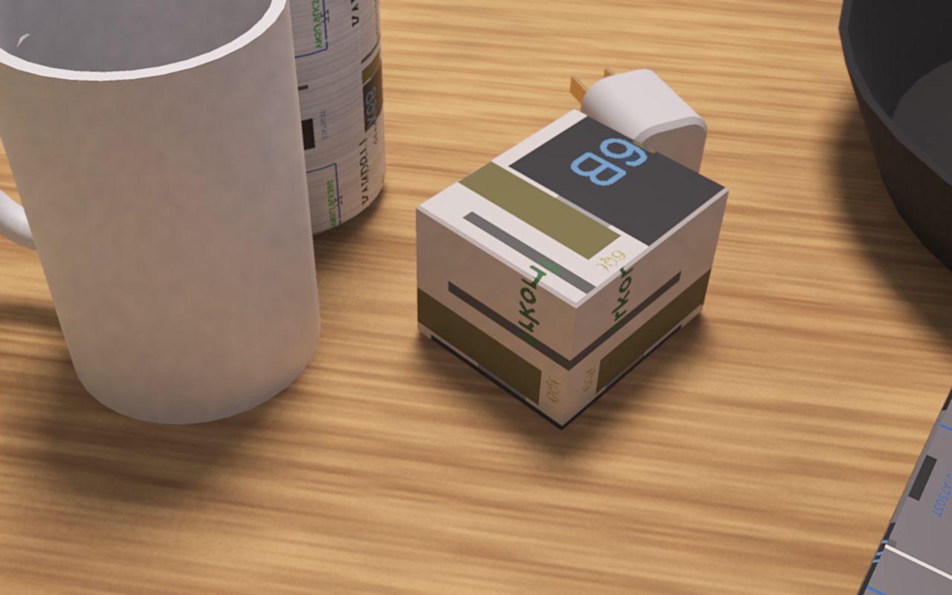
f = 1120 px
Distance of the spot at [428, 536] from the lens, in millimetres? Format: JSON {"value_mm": 269}
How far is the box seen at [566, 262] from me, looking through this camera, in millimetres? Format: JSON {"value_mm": 274}
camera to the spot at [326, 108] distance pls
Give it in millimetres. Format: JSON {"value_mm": 315}
